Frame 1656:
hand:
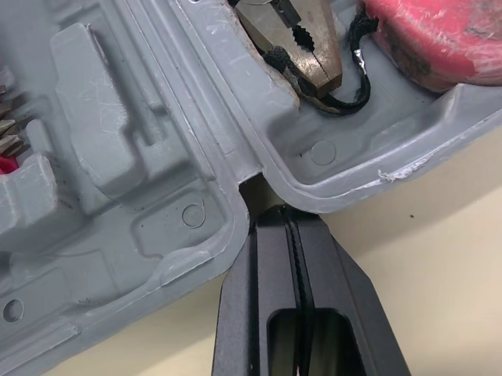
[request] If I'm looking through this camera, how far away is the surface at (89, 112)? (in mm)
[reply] 106 millimetres.
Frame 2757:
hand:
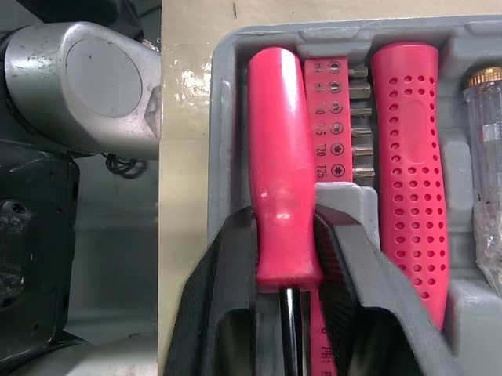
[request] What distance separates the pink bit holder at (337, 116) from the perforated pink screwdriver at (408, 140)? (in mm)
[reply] 26 millimetres.
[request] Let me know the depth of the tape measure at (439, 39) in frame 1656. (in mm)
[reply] 85 millimetres.
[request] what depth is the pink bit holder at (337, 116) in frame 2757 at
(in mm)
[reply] 114 millimetres.
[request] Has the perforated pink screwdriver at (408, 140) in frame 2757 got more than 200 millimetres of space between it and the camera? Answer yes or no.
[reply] No.
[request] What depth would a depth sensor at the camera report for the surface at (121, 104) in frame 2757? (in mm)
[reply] 229 millimetres.
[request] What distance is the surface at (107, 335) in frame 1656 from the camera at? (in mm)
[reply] 85 millimetres.
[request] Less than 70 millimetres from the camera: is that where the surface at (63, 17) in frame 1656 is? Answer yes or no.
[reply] No.
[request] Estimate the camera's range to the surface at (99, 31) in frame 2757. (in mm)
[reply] 224 millimetres.
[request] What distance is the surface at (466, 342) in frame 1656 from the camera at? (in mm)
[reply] 86 millimetres.
